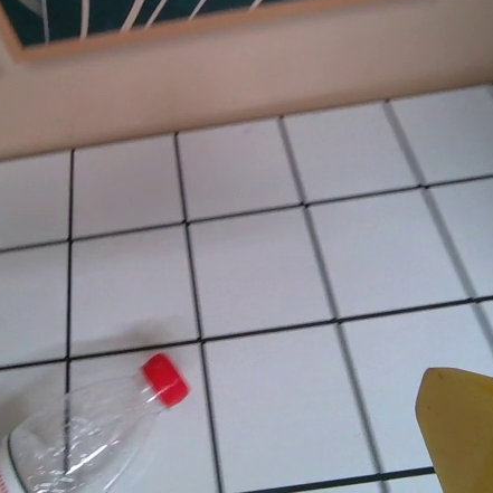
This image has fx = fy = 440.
how far should the hand go to the side and up or down to be in front of the bottle
Answer in mm.
Answer: 76 left, 173 down
After going 70 mm forward, am I still short of the bottle? (yes/no)
Answer: yes
